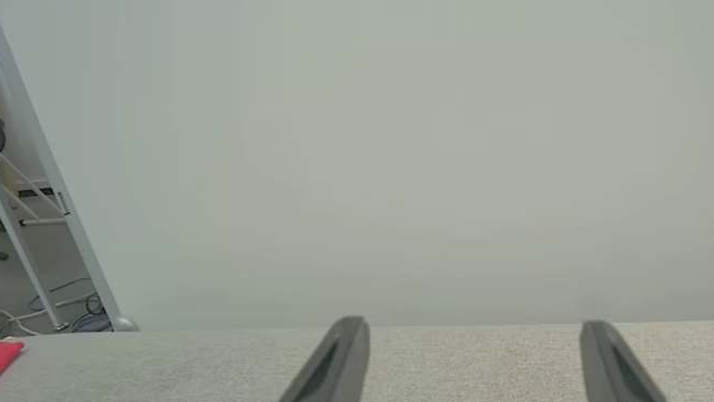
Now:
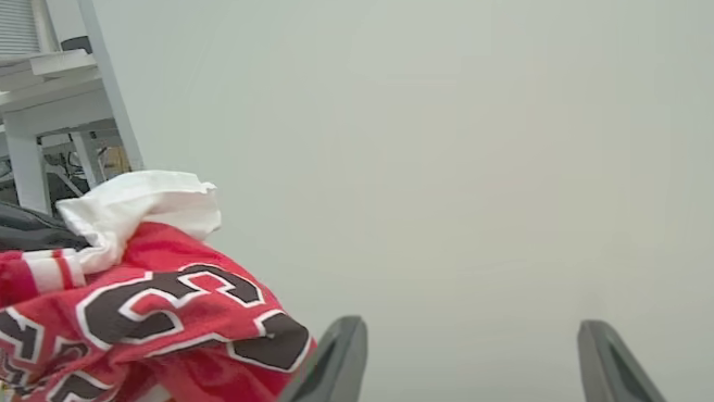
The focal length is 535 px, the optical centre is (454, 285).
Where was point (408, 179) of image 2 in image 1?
[301, 109]
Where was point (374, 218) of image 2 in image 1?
[270, 146]
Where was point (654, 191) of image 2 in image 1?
[516, 125]
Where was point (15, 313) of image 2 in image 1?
moved
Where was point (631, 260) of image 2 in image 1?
[499, 184]
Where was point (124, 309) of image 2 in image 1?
moved
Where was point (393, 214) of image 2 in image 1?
[289, 142]
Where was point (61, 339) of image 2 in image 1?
moved
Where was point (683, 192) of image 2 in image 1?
[539, 126]
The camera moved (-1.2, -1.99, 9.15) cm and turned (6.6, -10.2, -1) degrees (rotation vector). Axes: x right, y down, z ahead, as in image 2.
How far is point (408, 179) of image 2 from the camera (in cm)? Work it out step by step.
Match in image 1: (301, 109)
Lens distortion: small
With the camera's turn undone = (301, 109) rotated by (-6.6, 10.2, 1) degrees = (405, 178)
Parallax in x = 405 − 408 = -3 px, too small to triangulate
Depth ≈ 61.0 cm
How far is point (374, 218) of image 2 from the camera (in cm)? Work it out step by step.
Match in image 1: (270, 146)
Lens distortion: small
With the camera's turn undone = (270, 146) rotated by (-6.6, 10.2, 1) degrees = (376, 213)
Parallax in y = 213 − 218 = -5 px, too small to triangulate
Depth ≈ 64.4 cm
